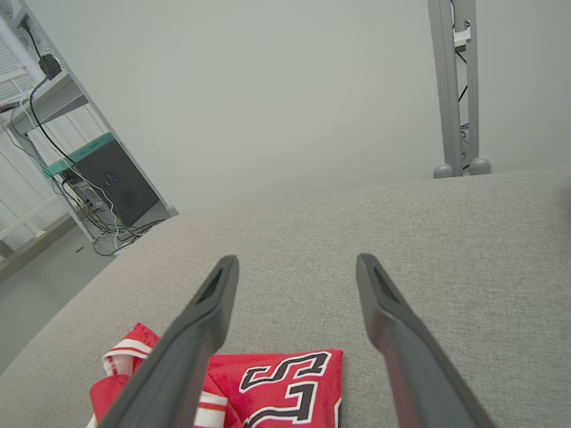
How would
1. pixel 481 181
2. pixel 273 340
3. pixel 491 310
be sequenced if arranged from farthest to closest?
pixel 481 181
pixel 273 340
pixel 491 310

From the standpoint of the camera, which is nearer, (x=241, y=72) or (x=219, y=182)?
(x=241, y=72)

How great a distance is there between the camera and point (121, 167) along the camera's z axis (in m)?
1.772

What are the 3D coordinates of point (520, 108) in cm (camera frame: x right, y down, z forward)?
(42.7, -19.2, 52.6)

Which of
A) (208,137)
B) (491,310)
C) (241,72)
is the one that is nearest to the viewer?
(491,310)

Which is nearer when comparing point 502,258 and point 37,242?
point 502,258

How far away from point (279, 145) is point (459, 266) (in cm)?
60.1

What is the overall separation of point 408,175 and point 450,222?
0.403 m

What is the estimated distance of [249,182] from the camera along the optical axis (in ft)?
2.954

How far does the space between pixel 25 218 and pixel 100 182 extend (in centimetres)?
69.2

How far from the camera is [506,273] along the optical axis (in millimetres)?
224

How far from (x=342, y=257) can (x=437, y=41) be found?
45.7 centimetres

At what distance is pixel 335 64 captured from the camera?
0.615m

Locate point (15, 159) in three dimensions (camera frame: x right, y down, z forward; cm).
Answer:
(-167.9, -34.3, 184.7)

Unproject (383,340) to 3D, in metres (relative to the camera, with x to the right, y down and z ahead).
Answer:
(0.027, 0.035, 0.078)

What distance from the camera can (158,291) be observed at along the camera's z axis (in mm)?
431

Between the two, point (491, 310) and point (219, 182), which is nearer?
point (491, 310)

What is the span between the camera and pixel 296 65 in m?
0.650

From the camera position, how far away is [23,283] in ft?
5.276

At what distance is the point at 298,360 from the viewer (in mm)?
216

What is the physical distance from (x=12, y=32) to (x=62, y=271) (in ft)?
3.577

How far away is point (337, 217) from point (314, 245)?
60mm

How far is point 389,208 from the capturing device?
369 millimetres
